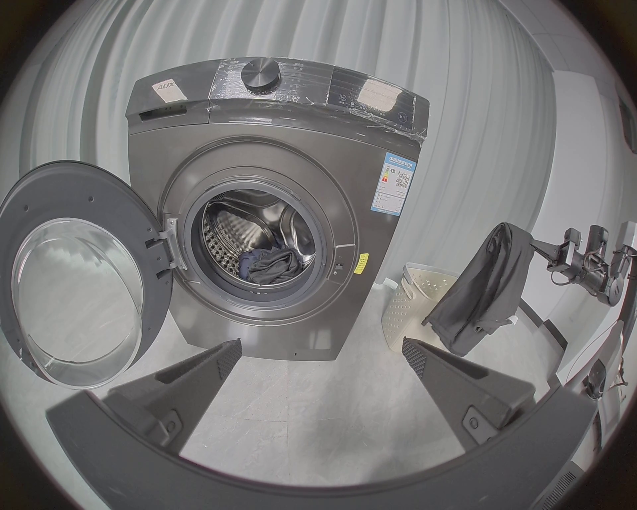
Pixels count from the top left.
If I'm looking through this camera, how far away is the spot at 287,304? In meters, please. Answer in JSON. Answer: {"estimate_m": 0.434}
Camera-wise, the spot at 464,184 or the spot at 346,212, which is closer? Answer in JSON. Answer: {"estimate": "spot at 346,212"}
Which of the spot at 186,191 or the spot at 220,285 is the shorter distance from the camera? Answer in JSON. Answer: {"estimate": "spot at 186,191"}
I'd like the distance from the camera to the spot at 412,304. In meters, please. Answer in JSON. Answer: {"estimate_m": 0.592}
